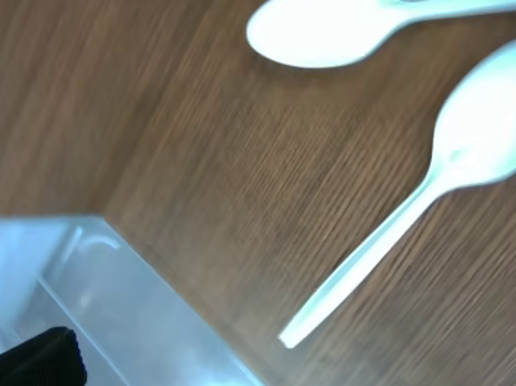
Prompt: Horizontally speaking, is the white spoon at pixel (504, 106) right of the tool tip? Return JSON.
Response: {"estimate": true}

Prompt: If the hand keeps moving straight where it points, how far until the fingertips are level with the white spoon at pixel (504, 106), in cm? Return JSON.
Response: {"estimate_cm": 10.1}

